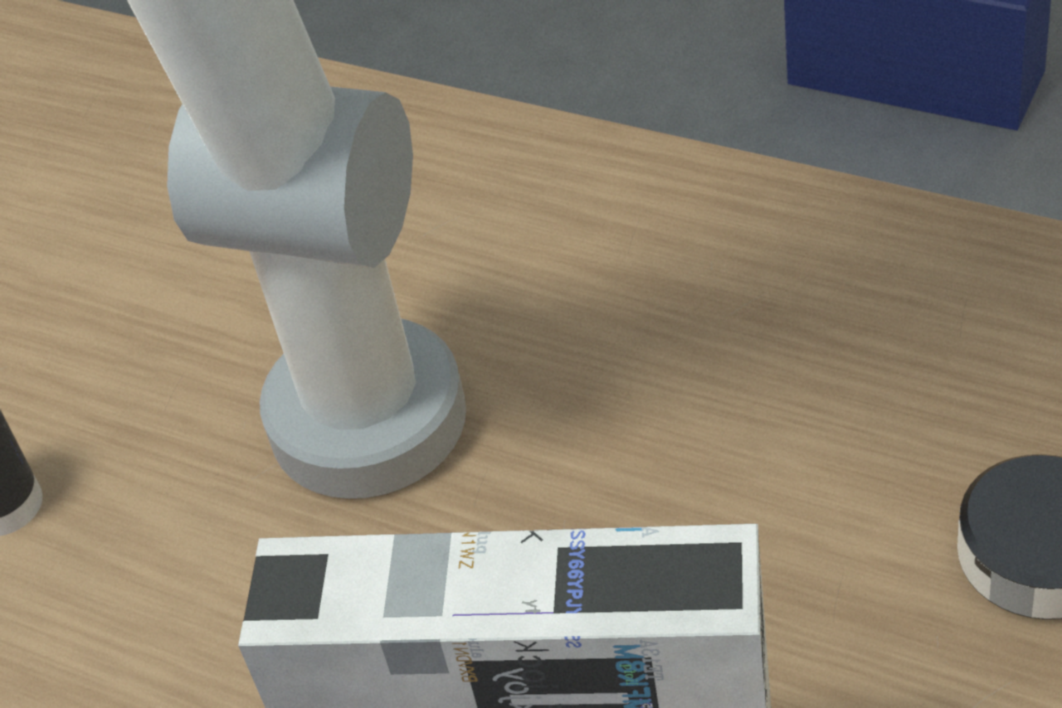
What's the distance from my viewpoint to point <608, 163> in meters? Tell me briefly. The camera sees point <608, 163> at a depth of 1.2 meters.
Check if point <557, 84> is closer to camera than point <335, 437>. no
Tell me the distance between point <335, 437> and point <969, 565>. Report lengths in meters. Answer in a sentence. The direct distance between point <335, 437> and point <969, 565> works out to 0.3 meters.
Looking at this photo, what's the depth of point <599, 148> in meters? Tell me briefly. The distance from the camera to point <599, 148> is 1.3 meters.
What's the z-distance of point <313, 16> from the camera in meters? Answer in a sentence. The distance from the camera to point <313, 16> comes out to 2.9 meters.
